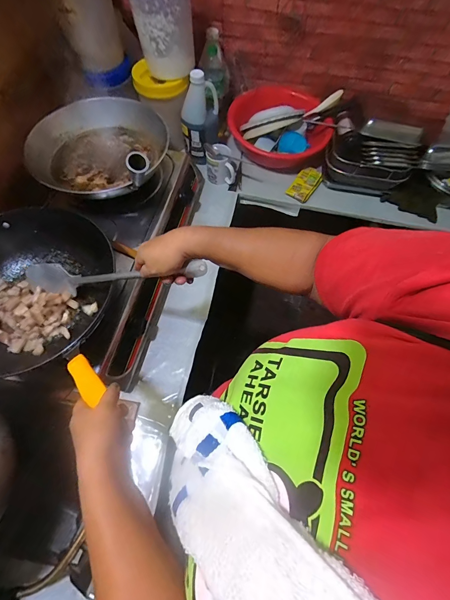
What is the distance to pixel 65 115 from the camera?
2.643ft

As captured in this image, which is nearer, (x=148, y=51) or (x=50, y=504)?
(x=50, y=504)

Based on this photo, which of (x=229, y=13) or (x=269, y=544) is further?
(x=229, y=13)

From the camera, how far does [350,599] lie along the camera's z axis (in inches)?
5.43

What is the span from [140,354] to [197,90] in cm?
75.5

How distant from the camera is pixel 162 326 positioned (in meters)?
0.777

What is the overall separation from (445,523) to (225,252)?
32.2cm

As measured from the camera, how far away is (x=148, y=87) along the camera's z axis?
884 millimetres

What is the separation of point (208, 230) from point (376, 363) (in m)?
0.275

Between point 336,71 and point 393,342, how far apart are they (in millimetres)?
1203

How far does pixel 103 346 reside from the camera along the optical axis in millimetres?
688

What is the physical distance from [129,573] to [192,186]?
91.4 centimetres

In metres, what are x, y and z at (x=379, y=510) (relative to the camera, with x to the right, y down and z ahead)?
(0.083, 0.113, 0.159)

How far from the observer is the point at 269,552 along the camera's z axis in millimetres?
166

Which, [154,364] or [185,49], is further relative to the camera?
[185,49]

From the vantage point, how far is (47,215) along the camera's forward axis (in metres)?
0.674

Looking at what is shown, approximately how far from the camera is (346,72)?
101.9 cm

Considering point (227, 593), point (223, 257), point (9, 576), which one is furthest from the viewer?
point (9, 576)

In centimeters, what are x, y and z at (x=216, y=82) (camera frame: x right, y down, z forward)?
(-2.9, -71.0, 94.2)

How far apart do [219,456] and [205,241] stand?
0.846 ft

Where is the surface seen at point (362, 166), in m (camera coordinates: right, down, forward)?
(0.408, -0.397, 0.860)

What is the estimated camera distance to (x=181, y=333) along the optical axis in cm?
77.4

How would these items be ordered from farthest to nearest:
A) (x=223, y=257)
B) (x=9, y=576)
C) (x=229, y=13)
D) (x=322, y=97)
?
1. (x=322, y=97)
2. (x=229, y=13)
3. (x=9, y=576)
4. (x=223, y=257)
